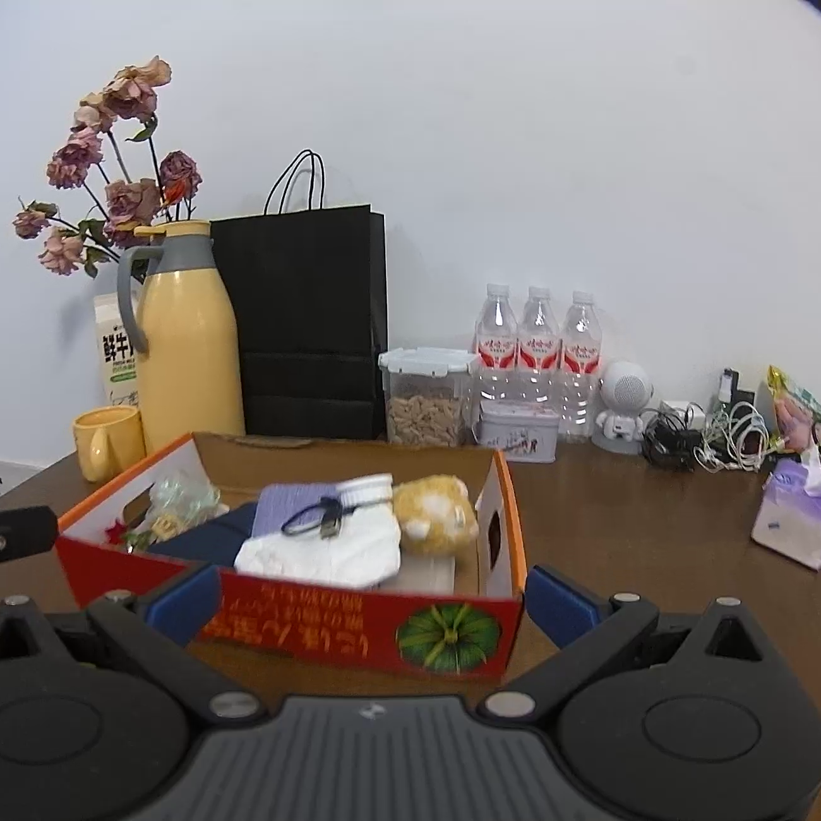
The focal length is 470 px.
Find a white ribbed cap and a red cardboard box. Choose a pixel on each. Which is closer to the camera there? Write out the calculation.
White ribbed cap: at (374, 489), depth ≈ 32.2 cm
Red cardboard box: at (462, 634), depth ≈ 24.4 cm
Depths: 24.4 < 32.2
Answer: red cardboard box
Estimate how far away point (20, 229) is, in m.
0.536
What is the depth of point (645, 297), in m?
0.602
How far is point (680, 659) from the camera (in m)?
0.062
